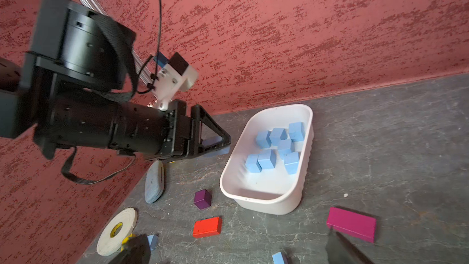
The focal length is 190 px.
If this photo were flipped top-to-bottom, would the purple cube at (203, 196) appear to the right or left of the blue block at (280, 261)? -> left
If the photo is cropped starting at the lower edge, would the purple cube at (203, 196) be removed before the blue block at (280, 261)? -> no
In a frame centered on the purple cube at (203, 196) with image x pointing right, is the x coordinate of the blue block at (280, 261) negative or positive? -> positive
